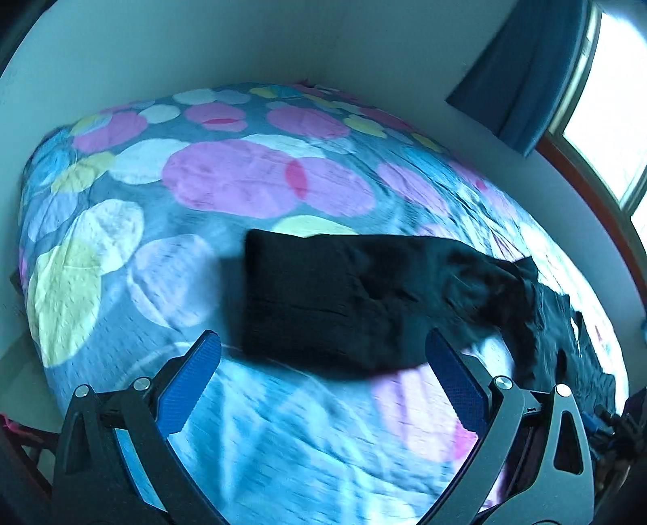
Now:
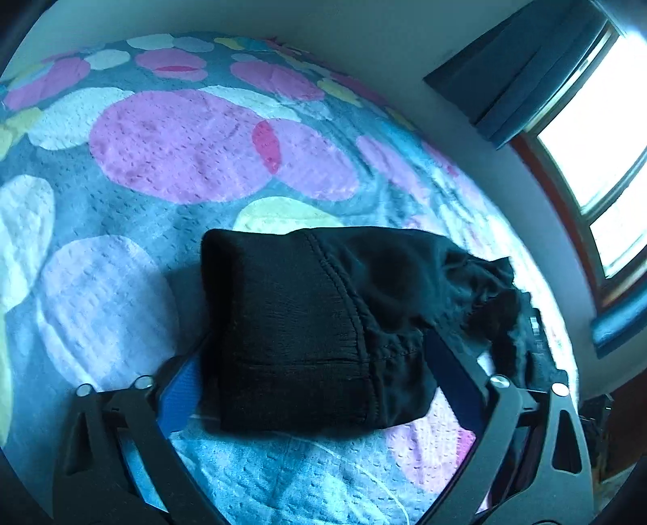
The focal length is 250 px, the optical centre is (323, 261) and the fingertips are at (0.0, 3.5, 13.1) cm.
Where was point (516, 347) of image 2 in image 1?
[536, 339]
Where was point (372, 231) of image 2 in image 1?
[381, 237]
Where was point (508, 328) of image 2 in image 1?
[525, 320]
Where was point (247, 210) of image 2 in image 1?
[280, 224]
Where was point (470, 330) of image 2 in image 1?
[477, 317]
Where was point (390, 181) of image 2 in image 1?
[406, 199]
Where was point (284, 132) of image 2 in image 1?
[310, 167]
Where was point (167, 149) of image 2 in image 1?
[221, 184]
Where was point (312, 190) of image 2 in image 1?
[333, 209]
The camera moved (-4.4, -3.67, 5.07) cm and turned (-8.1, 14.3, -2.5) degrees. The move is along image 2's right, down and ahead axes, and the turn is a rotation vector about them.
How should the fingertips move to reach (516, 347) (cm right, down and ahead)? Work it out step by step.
Match in image 1: (536, 339)
Lens distortion: noticeable, but triangulation still works here
Without the rotation = (536, 339) rotated by (8.1, -14.3, 2.5) degrees = (439, 299)
Parallax in x = 439 - 516 = -77 px
Pixels from centre = 439 - 323 = 116 px
Depth = (focal length * move right - pixels from centre * move ahead) / parallax = (250 * (-4.4) - 116 * 5.07) / (-77) = (-1100 - 588.12) / (-77) = -1688.12 / (-77) = 21.9 cm
Right of the camera ~ 23.1 cm
Down from the camera ~ 10.2 cm
From the fingertips = (right, down, depth) - fingertips = (23.1, 10.2, 21.9) - (0.0, 3.5, 13.1) = (23.1, 6.7, 8.8) cm
Would closing now pinch that exact spot? no
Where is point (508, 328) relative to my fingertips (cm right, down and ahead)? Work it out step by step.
Match in image 1: (525, 320)
Lens distortion: noticeable, but triangulation still works here
Without the rotation = (525, 320) rotated by (8.1, -14.3, 2.5) degrees = (433, 284)
Parallax in x = 433 - 508 = -75 px
Pixels from centre = 433 - 323 = 110 px
Depth = (focal length * move right - pixels from centre * move ahead) / parallax = (250 * (-4.4) - 110 * 5.07) / (-75) = (-1100 - 557.7) / (-75) = -1657.7 / (-75) = 22.1 cm
Right of the camera ~ 21.3 cm
Down from the camera ~ 7.6 cm
From the fingertips = (right, down, depth) - fingertips = (21.3, 7.6, 22.1) - (0.0, 3.5, 13.1) = (21.3, 4.1, 9.0) cm
Would closing now pinch that exact spot? no
